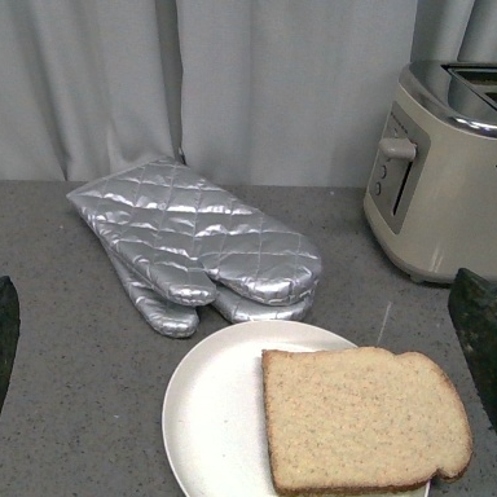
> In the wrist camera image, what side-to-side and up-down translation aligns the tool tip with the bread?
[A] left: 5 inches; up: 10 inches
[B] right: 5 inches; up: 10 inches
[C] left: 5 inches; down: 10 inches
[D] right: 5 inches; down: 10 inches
[D]
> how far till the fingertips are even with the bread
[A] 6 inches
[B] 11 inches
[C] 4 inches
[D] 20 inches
[A]
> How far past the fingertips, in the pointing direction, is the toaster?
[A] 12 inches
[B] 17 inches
[A]
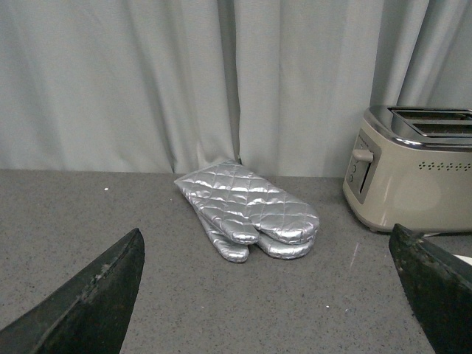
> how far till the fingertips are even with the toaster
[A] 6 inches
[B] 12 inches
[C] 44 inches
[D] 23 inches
[B]
